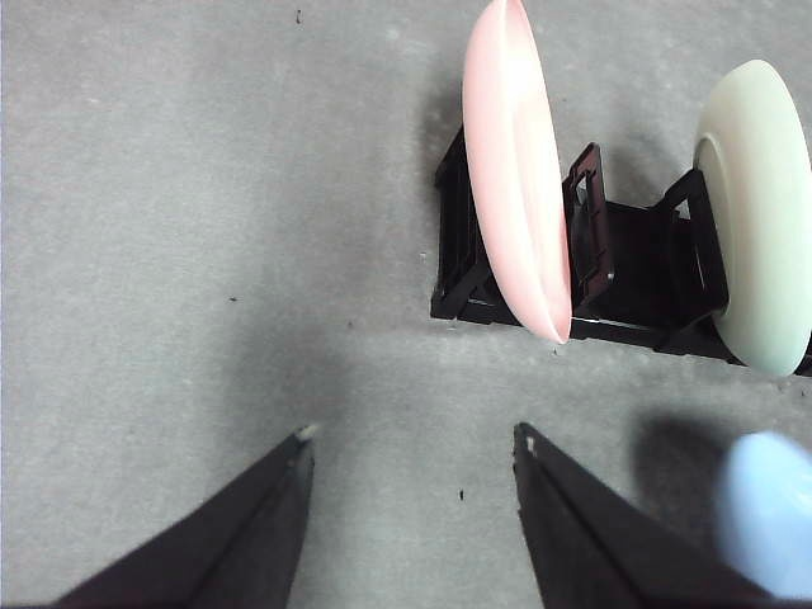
gap between jaw tips and the blue plate located at [764, 509]?
Answer:
About 306 mm.
Where's the rack located at [635, 272] relative to the claw, left or right?
Answer:
Right.
Tell me how much farther the gripper must advance to line up with the rack located at [635, 272].
Answer:
About 308 mm.
What's the distance between the gripper's fingertips and the pale green plate located at [760, 209]?
Answer:
About 258 mm.
How far is the pink plate located at [514, 166] from my fingertips?
Answer:
About 161 mm.
